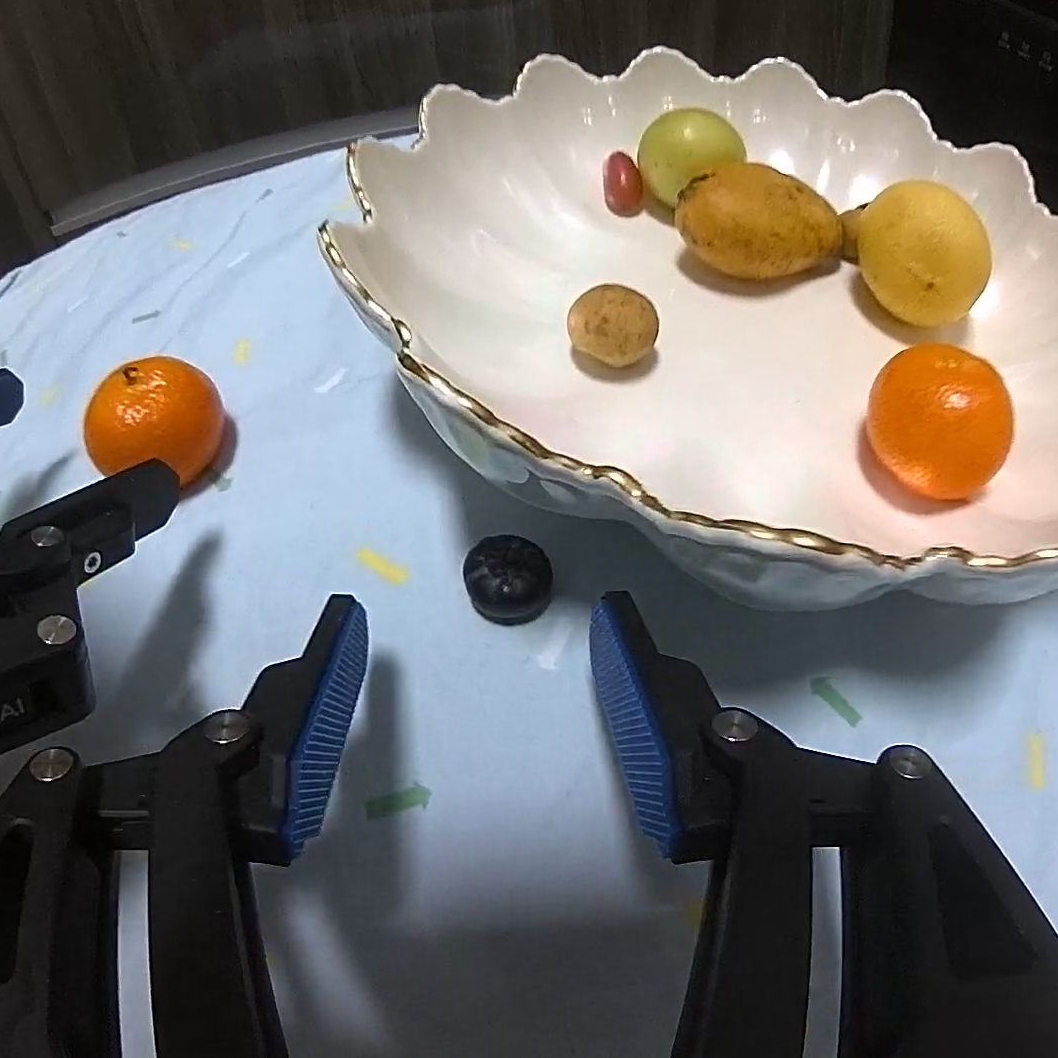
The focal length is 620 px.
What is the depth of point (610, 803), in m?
0.113
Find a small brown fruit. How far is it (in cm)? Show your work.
Location: (610, 325)
Opposite edges: (572, 305), (654, 346)
Size in the image = √((654 − 572)² + (346 − 305)²) = 92 px
True size ≈ 2.8 cm
Depth = focal length × true size / size in the image = 620 × 2.8 / 92 = 18.9 cm
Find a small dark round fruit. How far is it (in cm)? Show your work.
Location: (505, 576)
Opposite edges: (500, 534), (518, 625)
Size in the image = √((518 − 500)² + (625 − 534)²) = 93 px
True size ≈ 2.3 cm
Depth = focal length × true size / size in the image = 620 × 2.3 / 93 = 15.3 cm
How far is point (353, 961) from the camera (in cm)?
9.3
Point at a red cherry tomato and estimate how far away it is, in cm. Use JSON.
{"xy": [619, 182], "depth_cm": 25.1}
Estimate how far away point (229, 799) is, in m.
0.061
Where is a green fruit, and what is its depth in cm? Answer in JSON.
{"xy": [691, 149], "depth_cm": 22.2}
